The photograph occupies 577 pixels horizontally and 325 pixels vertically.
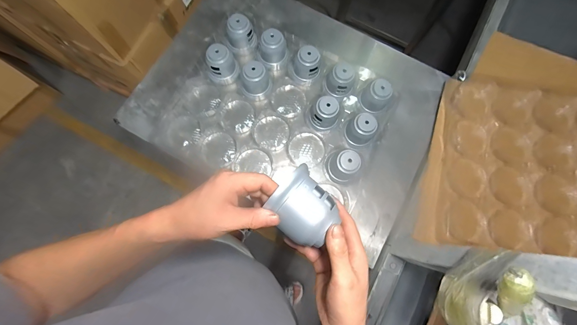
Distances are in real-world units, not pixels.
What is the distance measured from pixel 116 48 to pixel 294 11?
0.65 m

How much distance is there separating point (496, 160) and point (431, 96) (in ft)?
0.83

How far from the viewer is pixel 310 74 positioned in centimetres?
75.6

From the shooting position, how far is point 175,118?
75.0 centimetres

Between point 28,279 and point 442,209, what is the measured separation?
0.76m

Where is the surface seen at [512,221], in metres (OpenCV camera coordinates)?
(0.564, 0.148, 0.671)

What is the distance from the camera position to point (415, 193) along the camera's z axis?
0.70m

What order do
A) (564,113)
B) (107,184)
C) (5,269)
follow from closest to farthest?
(5,269) → (564,113) → (107,184)

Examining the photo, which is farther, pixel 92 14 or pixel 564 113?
pixel 92 14

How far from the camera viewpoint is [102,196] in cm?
146.0

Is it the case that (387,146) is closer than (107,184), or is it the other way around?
(387,146)

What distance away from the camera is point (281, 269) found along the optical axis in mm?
1290

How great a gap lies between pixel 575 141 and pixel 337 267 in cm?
85.1

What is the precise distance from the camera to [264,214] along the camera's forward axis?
0.976ft

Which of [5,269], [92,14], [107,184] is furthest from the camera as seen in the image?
[107,184]

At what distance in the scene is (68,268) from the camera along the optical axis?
32.6 centimetres

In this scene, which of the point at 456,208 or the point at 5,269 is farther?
the point at 456,208

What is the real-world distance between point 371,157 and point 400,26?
141.7 centimetres

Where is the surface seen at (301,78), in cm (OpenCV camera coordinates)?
(3.6, -23.9, 75.7)

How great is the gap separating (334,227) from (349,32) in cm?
72.9

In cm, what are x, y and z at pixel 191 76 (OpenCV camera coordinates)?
(-27.7, -24.5, 76.5)

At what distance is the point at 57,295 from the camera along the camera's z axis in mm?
320

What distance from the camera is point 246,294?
396 mm
